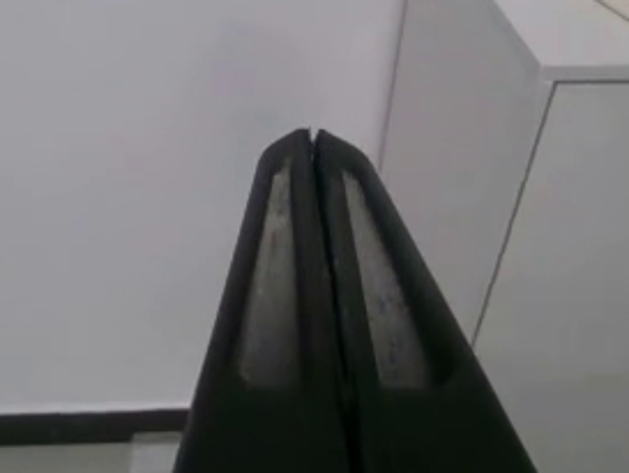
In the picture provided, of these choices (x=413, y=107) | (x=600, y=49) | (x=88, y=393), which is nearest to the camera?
(x=600, y=49)

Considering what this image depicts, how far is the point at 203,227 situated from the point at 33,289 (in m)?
0.20

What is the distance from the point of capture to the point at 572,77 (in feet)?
1.25

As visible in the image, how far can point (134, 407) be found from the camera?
0.96 m

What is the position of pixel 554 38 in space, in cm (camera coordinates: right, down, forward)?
(12.3, -10.3, 39.8)

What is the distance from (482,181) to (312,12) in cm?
23.8

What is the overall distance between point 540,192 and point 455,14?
0.15 m

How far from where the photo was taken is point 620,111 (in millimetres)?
394

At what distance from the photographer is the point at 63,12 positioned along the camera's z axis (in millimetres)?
592

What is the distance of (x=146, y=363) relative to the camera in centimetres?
91.2

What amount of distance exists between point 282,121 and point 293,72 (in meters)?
0.05

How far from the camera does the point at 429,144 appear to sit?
577 millimetres

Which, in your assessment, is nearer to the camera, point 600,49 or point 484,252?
point 600,49

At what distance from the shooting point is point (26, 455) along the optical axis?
3.188 feet

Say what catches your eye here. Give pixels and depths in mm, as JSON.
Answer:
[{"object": "white cabinet", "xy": [625, 224], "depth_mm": 454}]

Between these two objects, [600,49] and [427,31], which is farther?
[427,31]

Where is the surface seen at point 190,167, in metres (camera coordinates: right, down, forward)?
(-0.120, -0.066, 0.716)

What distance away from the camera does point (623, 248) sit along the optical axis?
46.7cm
